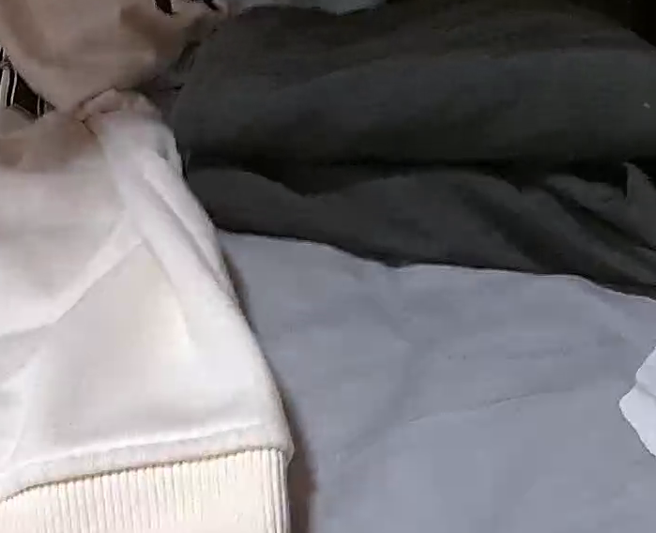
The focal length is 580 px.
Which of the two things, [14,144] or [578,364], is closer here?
[578,364]

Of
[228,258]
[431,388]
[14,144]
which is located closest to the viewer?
[431,388]

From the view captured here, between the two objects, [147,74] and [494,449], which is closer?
[494,449]

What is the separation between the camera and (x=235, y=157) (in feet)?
0.87

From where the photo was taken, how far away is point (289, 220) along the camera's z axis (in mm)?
270

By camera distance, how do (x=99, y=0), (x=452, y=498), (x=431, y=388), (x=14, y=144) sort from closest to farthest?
(x=452, y=498), (x=431, y=388), (x=14, y=144), (x=99, y=0)

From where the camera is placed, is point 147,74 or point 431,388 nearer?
point 431,388

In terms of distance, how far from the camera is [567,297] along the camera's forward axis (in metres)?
0.22

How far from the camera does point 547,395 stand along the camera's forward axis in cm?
17.8

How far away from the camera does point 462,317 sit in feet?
0.71

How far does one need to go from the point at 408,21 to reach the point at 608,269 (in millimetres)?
174

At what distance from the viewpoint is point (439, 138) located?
0.25 metres

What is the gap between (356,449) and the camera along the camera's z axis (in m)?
0.16

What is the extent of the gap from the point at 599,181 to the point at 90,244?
228 mm

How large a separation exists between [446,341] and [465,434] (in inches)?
1.73

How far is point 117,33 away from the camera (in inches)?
16.51

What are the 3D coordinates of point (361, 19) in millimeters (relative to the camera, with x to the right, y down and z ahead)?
(25, -153, 332)

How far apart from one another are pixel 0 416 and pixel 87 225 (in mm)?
140

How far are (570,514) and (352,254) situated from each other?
0.499 ft

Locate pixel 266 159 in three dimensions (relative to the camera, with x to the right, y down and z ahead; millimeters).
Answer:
(-27, -51, 269)

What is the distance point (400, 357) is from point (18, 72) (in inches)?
15.32

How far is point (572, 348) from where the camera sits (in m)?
0.20

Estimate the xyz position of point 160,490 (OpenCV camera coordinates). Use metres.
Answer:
(-0.038, 0.051, 0.121)
